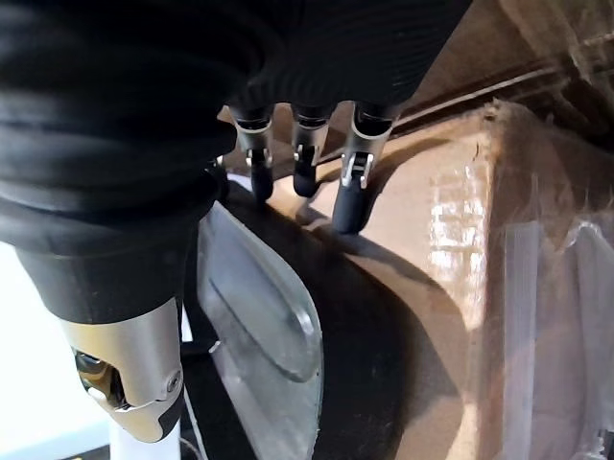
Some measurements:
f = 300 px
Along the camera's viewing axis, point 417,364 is 11 cm out.
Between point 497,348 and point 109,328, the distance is 10 cm.
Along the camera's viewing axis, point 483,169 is 11 cm out.
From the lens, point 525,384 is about 8 cm away.
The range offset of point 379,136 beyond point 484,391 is 3 cm.
